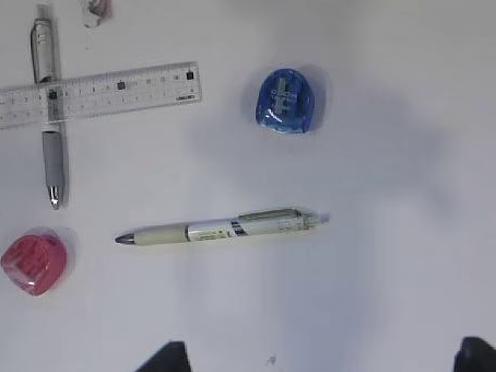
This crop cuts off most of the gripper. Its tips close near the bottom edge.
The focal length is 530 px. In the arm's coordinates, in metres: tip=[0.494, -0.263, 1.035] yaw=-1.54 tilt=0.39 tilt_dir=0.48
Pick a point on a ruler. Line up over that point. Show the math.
Ruler: at (172, 84)
Spot straight below the gripper: (374, 252)
Error right in the picture ≈ -0.145 m
Error up in the picture ≈ 0.118 m
Picture right, in the arm's axes = (cos(yaw), sin(yaw)) = (cos(-1.54), sin(-1.54)) = (0.031, -1.000)
Picture up, in the arm's axes = (-sin(yaw), cos(yaw)) = (1.000, 0.031)
Move = error right × picture right + error up × picture up = -0.145 × (0.031, -1.000) + 0.118 × (1.000, 0.031) = (0.114, 0.149) m
New position = tip + move = (0.494, -0.263) + (0.114, 0.149) = (0.608, -0.114) m
Length of the move = √(0.114² + 0.149²) = 0.188 m
Already lined up (within 0.02 m)? 0.188 ≥ 0.02, so no
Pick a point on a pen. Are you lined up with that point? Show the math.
Pen: at (285, 219)
Spot straight below the gripper: (374, 252)
Error right in the picture ≈ -0.060 m
Error up in the picture ≈ 0.022 m
Picture right, in the arm's axes = (cos(yaw), sin(yaw)) = (cos(-1.54), sin(-1.54)) = (0.031, -1.000)
Picture up, in the arm's axes = (-sin(yaw), cos(yaw)) = (1.000, 0.031)
Move = error right × picture right + error up × picture up = -0.060 × (0.031, -1.000) + 0.022 × (1.000, 0.031) = (0.020, 0.061) m
New position = tip + move = (0.494, -0.263) + (0.020, 0.061) = (0.514, -0.202) m
Length of the move = √(0.020² + 0.061²) = 0.064 m
Lined up (within 0.02 m)? 0.064 ≥ 0.02, so no
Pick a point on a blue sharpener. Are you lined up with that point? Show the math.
Blue sharpener: at (285, 97)
Spot straight below the gripper: (374, 252)
Error right in the picture ≈ -0.059 m
Error up in the picture ≈ 0.103 m
Picture right, in the arm's axes = (cos(yaw), sin(yaw)) = (cos(-1.54), sin(-1.54)) = (0.031, -1.000)
Picture up, in the arm's axes = (-sin(yaw), cos(yaw)) = (1.000, 0.031)
Move = error right × picture right + error up × picture up = -0.059 × (0.031, -1.000) + 0.103 × (1.000, 0.031) = (0.101, 0.062) m
New position = tip + move = (0.494, -0.263) + (0.101, 0.062) = (0.595, -0.201) m
Length of the move = √(0.101² + 0.062²) = 0.119 m
Lined up (within 0.02 m)? 0.119 ≥ 0.02, so no
